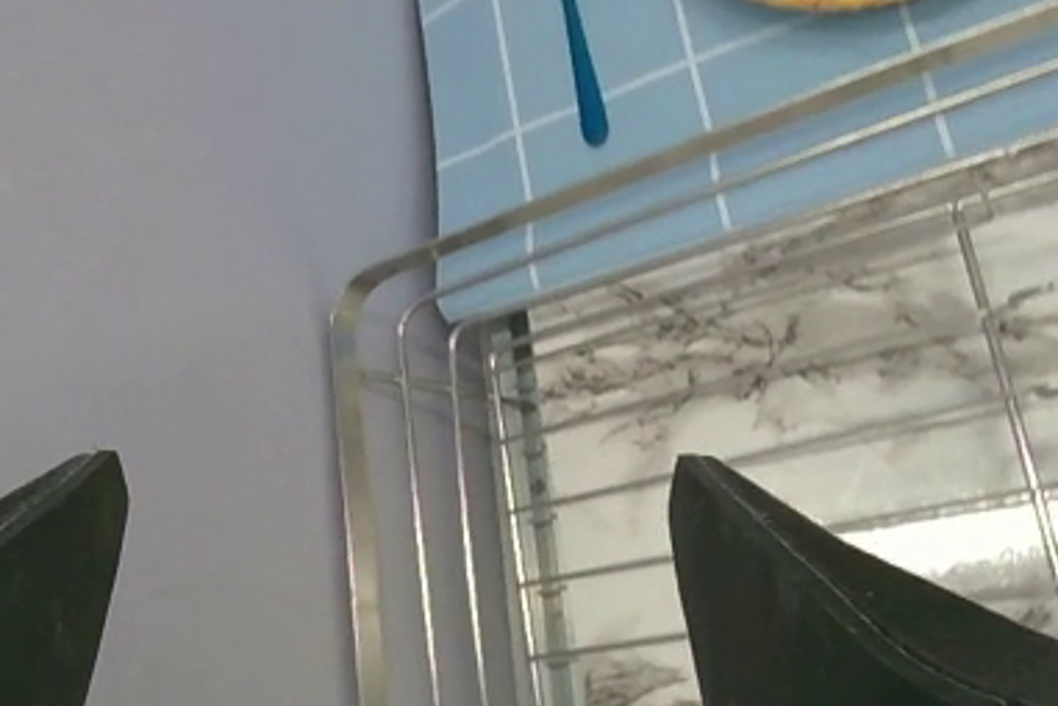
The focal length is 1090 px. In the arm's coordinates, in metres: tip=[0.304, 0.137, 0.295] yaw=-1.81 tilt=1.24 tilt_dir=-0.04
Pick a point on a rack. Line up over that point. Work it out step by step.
Rack: at (1028, 362)
Spot straight below the gripper: (833, 610)
Offset right in the image ≈ 0.073 m
Offset up in the image ≈ 0.079 m
Image right, in the arm's axes = (cos(yaw), sin(yaw)) = (cos(-1.81), sin(-1.81)) = (-0.237, -0.972)
Image up, in the arm's axes = (-sin(yaw), cos(yaw)) = (0.972, -0.237)
Move = offset right × image right + offset up × image up = 0.073 × (-0.237, -0.972) + 0.079 × (0.972, -0.237) = (0.059, -0.090) m
New position = tip + move = (0.304, 0.137) + (0.059, -0.090) = (0.363, 0.047) m
Length of the move = √(0.059² + (-0.090)²) = 0.108 m
Lined up to begin with (within 0.02 m)? 0.108 ≥ 0.02, so no
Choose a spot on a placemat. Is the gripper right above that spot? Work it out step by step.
Placemat: at (695, 56)
Spot straight below the gripper: (833, 610)
Offset right in the image ≈ -0.028 m
Offset up in the image ≈ 0.225 m
Image right, in the arm's axes = (cos(yaw), sin(yaw)) = (cos(-1.81), sin(-1.81)) = (-0.237, -0.972)
Image up, in the arm's axes = (-sin(yaw), cos(yaw)) = (0.972, -0.237)
Move = offset right × image right + offset up × image up = -0.028 × (-0.237, -0.972) + 0.225 × (0.972, -0.237) = (0.225, -0.026) m
New position = tip + move = (0.304, 0.137) + (0.225, -0.026) = (0.529, 0.111) m
Length of the move = √(0.225² + (-0.026)²) = 0.226 m
Lined up (within 0.02 m)? 0.226 ≥ 0.02, so no
